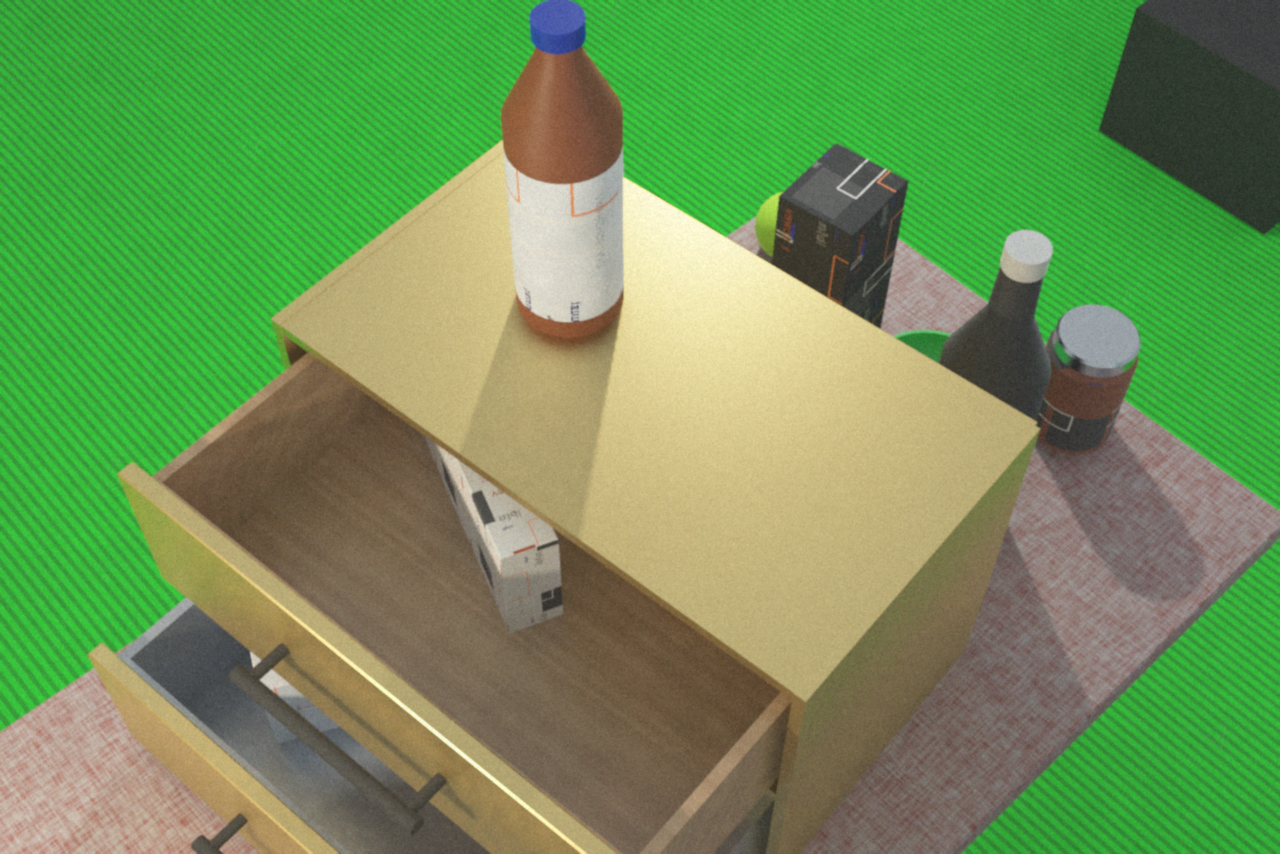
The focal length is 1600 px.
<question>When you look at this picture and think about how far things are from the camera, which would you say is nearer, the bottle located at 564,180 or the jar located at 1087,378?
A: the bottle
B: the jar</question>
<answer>A</answer>
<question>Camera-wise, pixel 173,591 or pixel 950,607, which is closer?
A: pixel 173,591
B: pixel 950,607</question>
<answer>B</answer>
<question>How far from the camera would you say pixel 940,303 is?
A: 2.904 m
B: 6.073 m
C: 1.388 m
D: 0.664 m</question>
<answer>C</answer>
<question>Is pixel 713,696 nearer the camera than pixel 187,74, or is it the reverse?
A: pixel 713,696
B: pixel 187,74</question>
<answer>A</answer>
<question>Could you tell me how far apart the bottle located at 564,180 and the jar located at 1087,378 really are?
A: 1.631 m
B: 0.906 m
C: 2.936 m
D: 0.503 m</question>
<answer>D</answer>
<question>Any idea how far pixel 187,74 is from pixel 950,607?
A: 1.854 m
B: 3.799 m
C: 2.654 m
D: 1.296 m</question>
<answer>A</answer>
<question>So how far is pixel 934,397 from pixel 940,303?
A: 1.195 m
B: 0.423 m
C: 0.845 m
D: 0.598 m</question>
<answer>B</answer>
